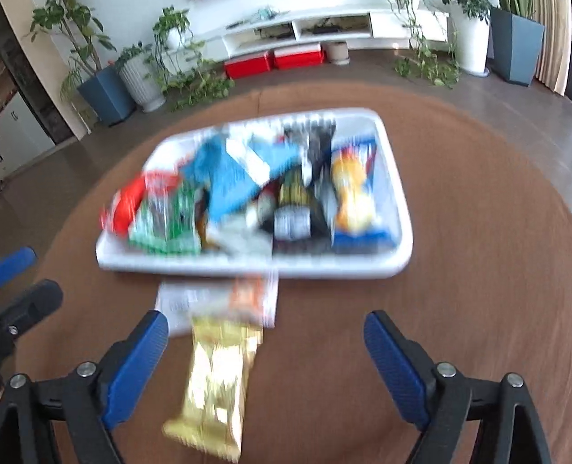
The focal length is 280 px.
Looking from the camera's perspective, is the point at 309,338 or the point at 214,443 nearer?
the point at 214,443

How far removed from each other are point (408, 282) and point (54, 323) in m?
0.366

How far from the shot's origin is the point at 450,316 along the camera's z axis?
15.9cm

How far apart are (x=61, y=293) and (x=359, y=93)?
42.8cm

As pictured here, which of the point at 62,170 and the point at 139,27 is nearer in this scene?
the point at 139,27

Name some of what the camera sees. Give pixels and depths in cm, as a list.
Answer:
- gold wrapper (214, 385): 14.6 cm

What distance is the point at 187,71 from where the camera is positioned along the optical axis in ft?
5.612

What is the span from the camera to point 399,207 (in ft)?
0.619

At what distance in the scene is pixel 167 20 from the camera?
1.380 meters

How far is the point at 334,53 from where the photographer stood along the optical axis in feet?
5.315

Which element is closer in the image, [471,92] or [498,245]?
[498,245]

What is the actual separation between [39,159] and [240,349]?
3.994m

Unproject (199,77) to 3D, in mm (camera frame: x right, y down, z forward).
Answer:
(-630, -1177, 1757)

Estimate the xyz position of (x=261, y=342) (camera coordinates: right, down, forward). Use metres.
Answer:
(-0.016, 0.077, 0.178)

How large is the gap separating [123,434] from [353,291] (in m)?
0.213

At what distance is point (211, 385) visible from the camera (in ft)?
0.479

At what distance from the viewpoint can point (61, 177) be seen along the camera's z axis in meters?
1.770

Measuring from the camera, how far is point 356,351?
0.162 meters
